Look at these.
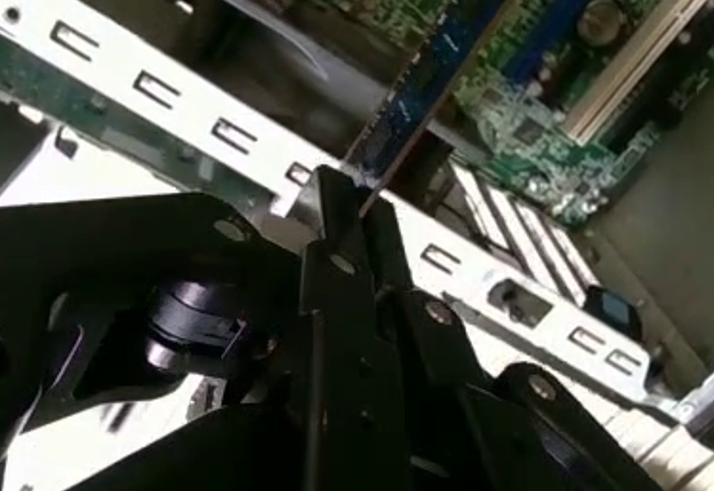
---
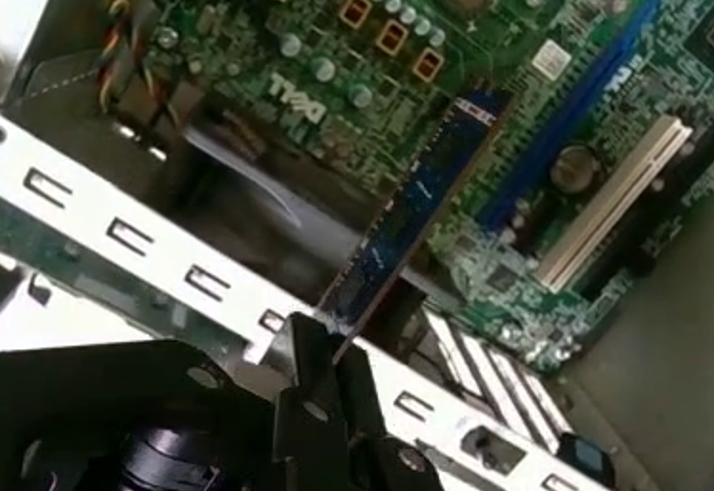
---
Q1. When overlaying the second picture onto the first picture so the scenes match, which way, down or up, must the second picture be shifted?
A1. up

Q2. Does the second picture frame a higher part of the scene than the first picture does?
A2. yes

